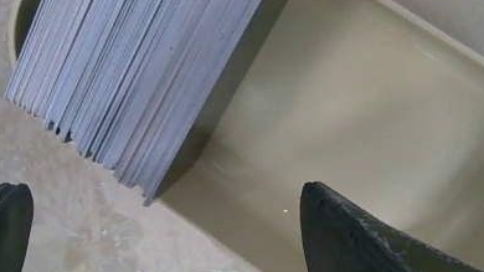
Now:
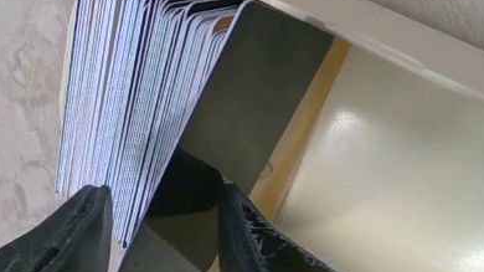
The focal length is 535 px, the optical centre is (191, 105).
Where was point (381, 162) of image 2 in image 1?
[301, 98]
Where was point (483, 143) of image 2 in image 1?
[383, 85]
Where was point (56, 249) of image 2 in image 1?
on the gripper
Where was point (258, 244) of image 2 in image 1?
on the gripper
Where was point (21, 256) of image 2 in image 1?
on the gripper
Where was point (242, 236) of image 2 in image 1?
on the gripper
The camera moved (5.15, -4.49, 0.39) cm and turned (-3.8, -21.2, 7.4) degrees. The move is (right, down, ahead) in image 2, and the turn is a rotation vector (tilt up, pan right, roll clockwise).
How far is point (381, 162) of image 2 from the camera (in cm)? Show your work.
Same point in image 1: (301, 98)
Lens distortion: small
Corrected for the turn = (301, 98) rotated by (3.8, 21.2, -7.4) degrees = (532, 27)
Shift in x = 532 - 381 = 151 px
Pixels from centre = 532 - 191 = 341 px
Depth = (focal length * move right - pixels from centre * move ahead) / shift = (535 * 5.15 - 341 * 0.39) / 151 = (2755.25 - 132.99) / 151 = 2622.26 / 151 = 17.4 cm
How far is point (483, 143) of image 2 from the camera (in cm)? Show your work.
Same point in image 1: (383, 85)
Lens distortion: small
Corrected for the turn = (383, 85) rotated by (3.8, 21.2, -7.4) degrees = (649, -6)
Shift in x = 649 - 483 = 166 px
Pixels from centre = 649 - 191 = 458 px
Depth = (focal length * move right - pixels from centre * move ahead) / shift = (535 * 5.15 - 458 * 0.39) / 166 = (2755.25 - 178.62) / 166 = 2576.63 / 166 = 15.5 cm
